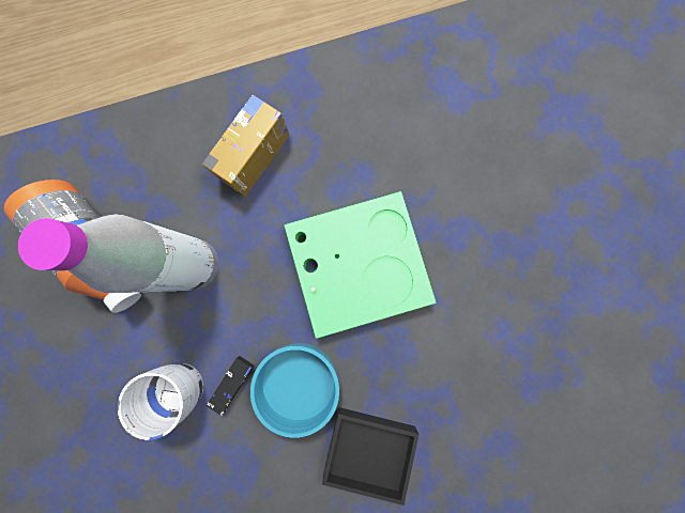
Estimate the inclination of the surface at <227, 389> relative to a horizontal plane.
About 0 deg

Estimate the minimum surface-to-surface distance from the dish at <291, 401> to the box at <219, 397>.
About 0.9 centimetres

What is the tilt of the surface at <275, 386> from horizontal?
About 0 deg

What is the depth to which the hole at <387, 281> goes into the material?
About 0.3 centimetres

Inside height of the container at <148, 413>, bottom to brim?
About 5.4 centimetres

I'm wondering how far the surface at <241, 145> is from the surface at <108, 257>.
About 17.2 centimetres

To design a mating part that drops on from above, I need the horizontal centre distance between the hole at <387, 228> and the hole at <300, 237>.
About 9.4 centimetres

